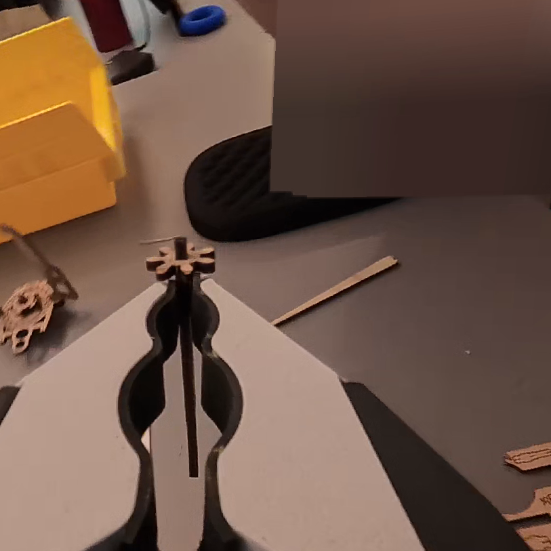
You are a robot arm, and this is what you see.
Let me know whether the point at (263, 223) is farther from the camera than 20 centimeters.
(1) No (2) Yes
2

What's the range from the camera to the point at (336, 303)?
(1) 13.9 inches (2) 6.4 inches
1

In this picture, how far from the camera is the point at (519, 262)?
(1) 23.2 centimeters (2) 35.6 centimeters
2

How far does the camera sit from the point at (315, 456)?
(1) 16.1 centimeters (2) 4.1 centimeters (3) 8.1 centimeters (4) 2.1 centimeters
3

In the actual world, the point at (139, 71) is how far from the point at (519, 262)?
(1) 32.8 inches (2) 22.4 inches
2

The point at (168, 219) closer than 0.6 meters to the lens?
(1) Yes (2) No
1

